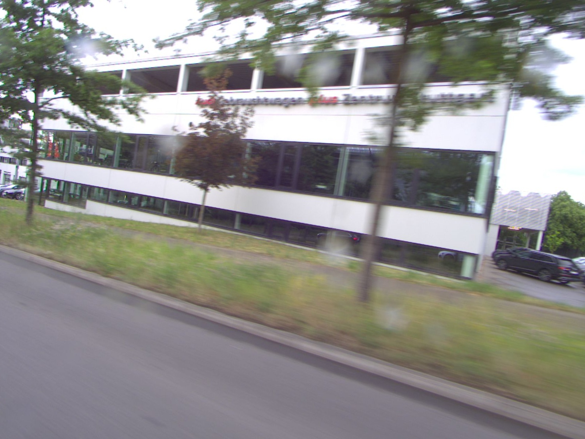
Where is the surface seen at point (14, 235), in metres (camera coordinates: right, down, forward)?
(-7.75, 0.42, 9.66)

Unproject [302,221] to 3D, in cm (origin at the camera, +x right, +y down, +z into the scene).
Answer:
(47, 11, 1867)

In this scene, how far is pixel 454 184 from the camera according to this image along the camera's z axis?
24993 millimetres

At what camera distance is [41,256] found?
26.9ft

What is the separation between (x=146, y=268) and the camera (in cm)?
725

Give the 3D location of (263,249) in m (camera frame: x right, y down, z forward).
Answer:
(-1.20, 1.17, 14.37)

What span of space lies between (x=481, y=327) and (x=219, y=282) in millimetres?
4129

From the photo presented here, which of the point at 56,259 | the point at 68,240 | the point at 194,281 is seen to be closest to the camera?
the point at 194,281

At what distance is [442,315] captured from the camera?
19.3 ft

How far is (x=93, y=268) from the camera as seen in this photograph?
726 cm

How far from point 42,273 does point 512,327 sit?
858cm

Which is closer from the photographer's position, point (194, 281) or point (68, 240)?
point (194, 281)

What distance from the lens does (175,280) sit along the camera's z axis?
6508 millimetres

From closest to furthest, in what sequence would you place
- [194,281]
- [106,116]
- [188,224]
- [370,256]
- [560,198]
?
[370,256]
[194,281]
[106,116]
[188,224]
[560,198]

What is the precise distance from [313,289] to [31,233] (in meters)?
8.60

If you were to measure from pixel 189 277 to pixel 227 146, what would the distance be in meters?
11.6

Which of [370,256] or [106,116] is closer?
[370,256]

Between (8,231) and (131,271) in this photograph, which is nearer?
(131,271)

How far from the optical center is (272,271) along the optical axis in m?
7.17

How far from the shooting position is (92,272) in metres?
7.22

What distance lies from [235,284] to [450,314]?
3494 mm

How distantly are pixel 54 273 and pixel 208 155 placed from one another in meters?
9.22

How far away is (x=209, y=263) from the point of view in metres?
8.20
